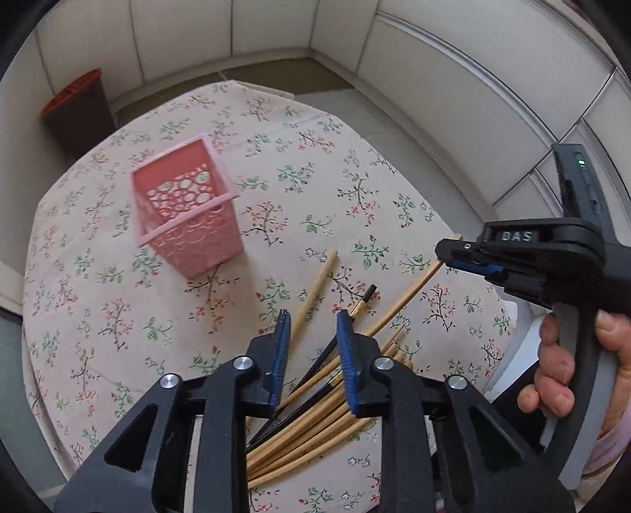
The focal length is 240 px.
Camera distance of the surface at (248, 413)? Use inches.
2.6 inches or so.
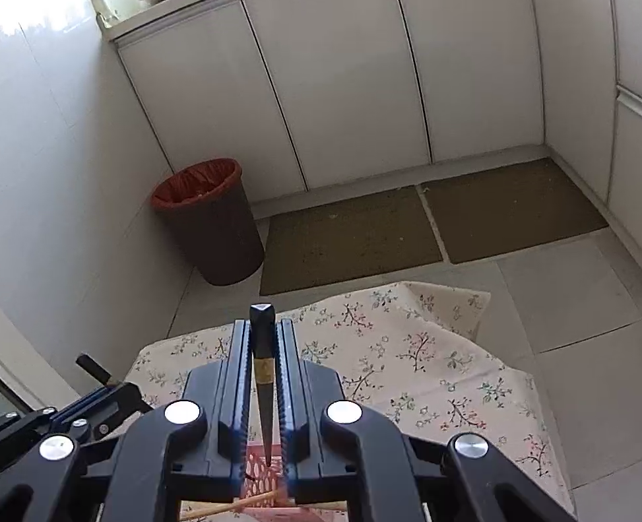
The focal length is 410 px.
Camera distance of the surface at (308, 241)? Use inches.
48.5 inches or so.
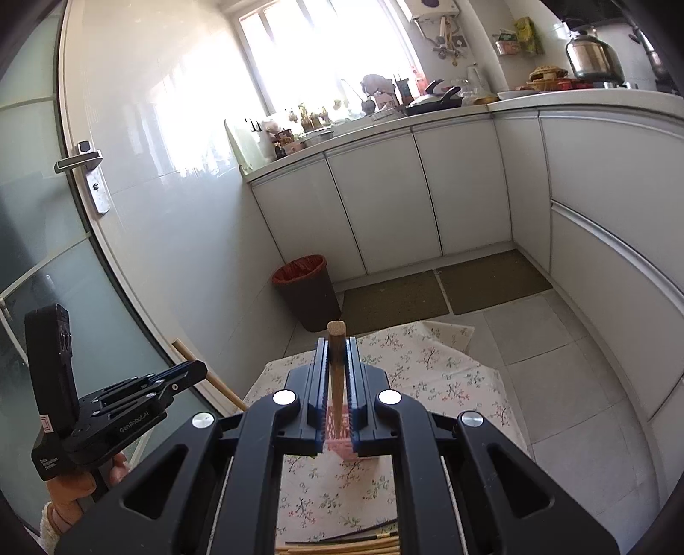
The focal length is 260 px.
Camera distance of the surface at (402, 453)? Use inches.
2.2 inches or so.
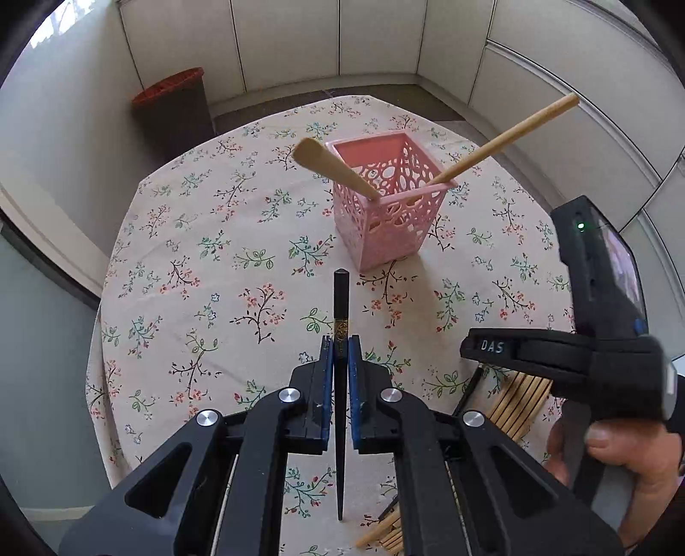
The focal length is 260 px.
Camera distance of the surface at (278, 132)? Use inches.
13.8 inches or so.
